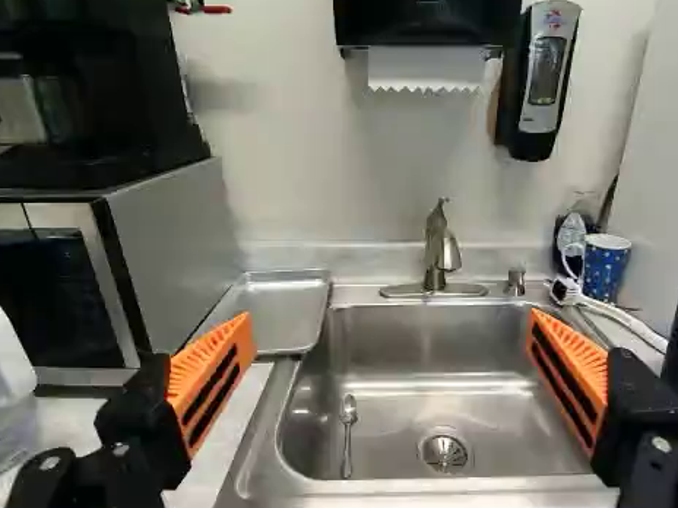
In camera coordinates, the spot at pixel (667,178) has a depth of 0.57 metres.
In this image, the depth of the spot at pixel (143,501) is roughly 0.10 metres.
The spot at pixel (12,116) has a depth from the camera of 0.59 metres.
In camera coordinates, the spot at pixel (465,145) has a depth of 0.78 metres.
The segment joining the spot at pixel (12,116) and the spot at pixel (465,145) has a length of 0.82 metres.
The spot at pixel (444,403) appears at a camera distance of 0.77 metres.
